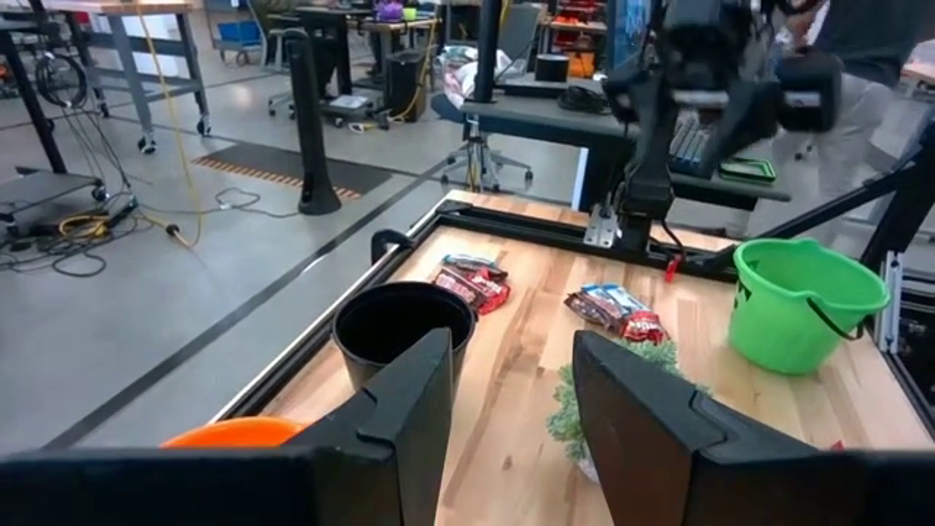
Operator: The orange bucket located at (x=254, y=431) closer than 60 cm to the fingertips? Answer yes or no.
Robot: yes
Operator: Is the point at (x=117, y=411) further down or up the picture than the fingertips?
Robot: down
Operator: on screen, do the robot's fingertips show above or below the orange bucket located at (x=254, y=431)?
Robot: above
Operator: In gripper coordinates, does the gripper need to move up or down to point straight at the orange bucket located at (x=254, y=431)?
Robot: down
